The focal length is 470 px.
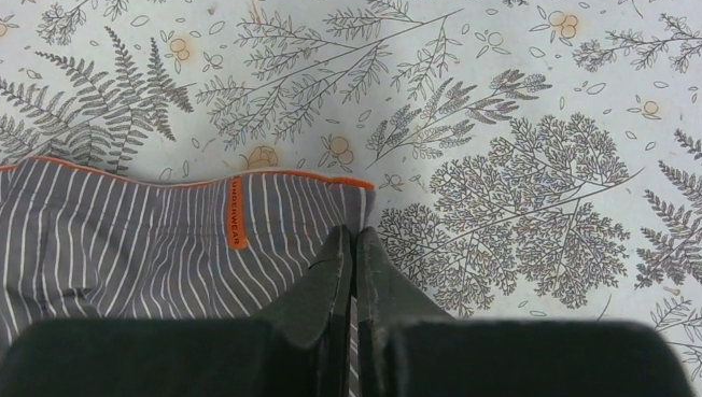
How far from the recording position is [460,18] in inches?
10.18

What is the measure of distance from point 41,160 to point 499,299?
10.13 inches

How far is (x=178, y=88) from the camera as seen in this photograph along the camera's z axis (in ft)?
0.87

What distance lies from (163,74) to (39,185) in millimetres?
87

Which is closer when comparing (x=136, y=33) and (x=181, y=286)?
(x=181, y=286)

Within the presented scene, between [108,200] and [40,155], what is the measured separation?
66 mm

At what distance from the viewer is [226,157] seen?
0.26 metres

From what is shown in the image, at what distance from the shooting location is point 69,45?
10.51 inches

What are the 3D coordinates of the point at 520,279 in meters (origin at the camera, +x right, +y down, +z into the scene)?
(0.093, 0.044, 0.256)

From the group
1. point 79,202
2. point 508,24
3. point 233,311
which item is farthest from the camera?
point 508,24

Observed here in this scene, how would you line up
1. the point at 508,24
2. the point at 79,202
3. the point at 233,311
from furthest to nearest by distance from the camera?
the point at 508,24 → the point at 79,202 → the point at 233,311

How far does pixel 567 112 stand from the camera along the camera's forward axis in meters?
0.26

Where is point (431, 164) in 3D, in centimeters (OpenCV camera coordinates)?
(4.5, -1.9, 25.8)

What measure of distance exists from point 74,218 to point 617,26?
0.31 meters

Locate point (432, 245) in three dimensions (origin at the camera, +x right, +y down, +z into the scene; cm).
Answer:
(4.5, 2.6, 25.8)

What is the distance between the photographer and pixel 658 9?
10.01 inches

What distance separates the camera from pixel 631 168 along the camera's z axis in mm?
254

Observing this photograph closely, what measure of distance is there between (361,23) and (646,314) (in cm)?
22.6

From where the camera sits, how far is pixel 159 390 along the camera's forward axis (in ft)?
0.11

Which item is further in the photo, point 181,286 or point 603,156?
point 603,156

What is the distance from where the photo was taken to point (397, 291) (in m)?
0.09

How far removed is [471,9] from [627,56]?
9.2 centimetres

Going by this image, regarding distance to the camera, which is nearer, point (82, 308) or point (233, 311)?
point (233, 311)
